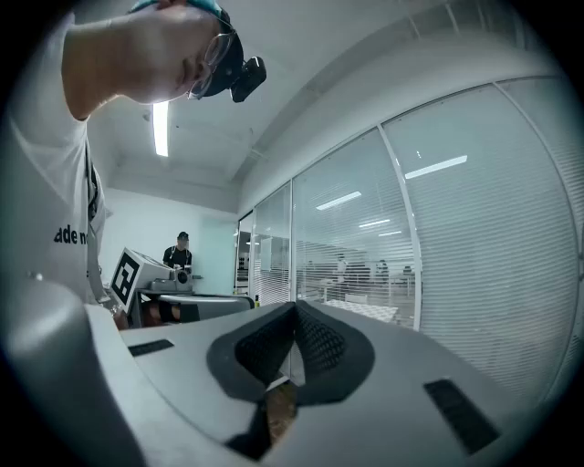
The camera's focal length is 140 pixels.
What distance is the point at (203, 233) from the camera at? Close to 2372 millimetres.
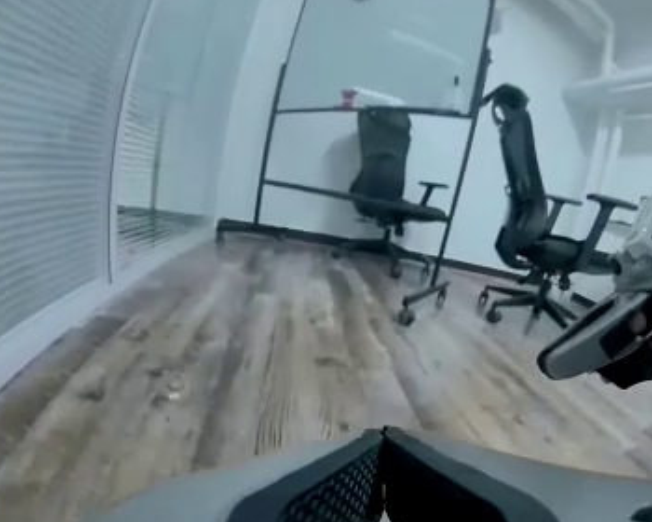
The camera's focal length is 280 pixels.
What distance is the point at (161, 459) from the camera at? Close to 321 millimetres.
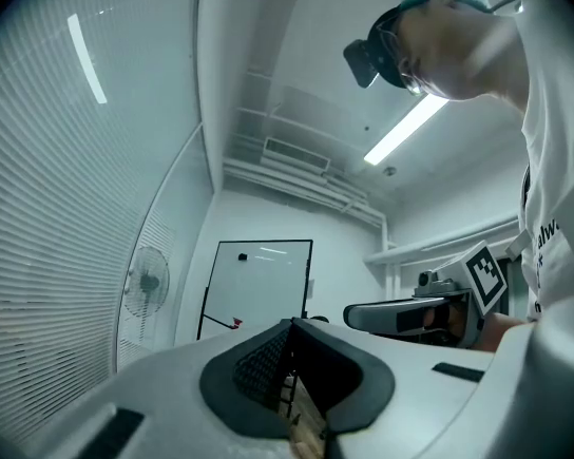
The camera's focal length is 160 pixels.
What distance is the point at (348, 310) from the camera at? Close to 159 millimetres.
